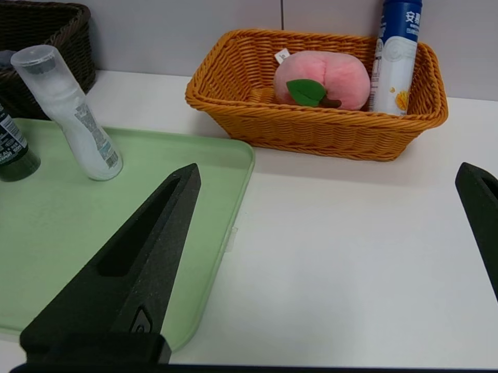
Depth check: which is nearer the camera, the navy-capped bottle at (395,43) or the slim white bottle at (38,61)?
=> The closer one is the slim white bottle.
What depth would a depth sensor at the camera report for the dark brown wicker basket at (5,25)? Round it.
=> The camera is 21 in from the dark brown wicker basket at (5,25).
